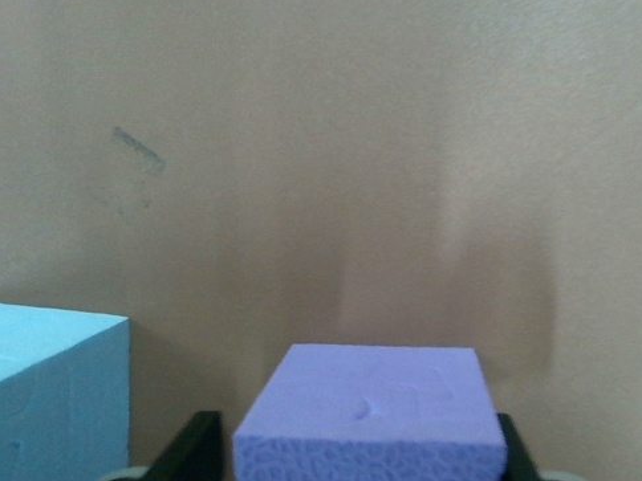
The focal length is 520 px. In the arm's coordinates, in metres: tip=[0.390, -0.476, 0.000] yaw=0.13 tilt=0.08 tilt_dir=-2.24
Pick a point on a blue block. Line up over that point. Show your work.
Blue block: pixel (35, 396)
Spot straight below the gripper: (352, 449)
Error right in the image ≈ -0.078 m
Error up in the image ≈ 0.030 m
Image right, in the arm's axes = (cos(yaw), sin(yaw)) = (cos(0.13), sin(0.13)) = (0.992, 0.130)
Image up, in the arm's axes = (-sin(yaw), cos(yaw)) = (-0.130, 0.992)
Move = error right · image right + error up · image up = -0.078 · (0.992, 0.130) + 0.030 · (-0.130, 0.992) = (-0.081, 0.020) m
Target = tip + move = (0.390, -0.476) + (-0.081, 0.020) = (0.309, -0.456) m
Distance to move = √((-0.081)² + 0.020²) = 0.083 m
Lined up already (within 0.02 m)? 0.083 ≥ 0.02, so no
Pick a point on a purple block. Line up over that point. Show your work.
Purple block: pixel (370, 447)
Spot straight below the gripper: (352, 449)
Error right in the image ≈ 0.011 m
Error up in the image ≈ 0.027 m
Image right, in the arm's axes = (cos(yaw), sin(yaw)) = (cos(0.13), sin(0.13)) = (0.992, 0.130)
Image up, in the arm's axes = (-sin(yaw), cos(yaw)) = (-0.130, 0.992)
Move = error right · image right + error up · image up = 0.011 · (0.992, 0.130) + 0.027 · (-0.130, 0.992) = (0.007, 0.028) m
Target = tip + move = (0.390, -0.476) + (0.007, 0.028) = (0.397, -0.448) m
Distance to move = √(0.007² + 0.028²) = 0.029 m
Lined up already (within 0.02 m)? 0.029 ≥ 0.02, so no
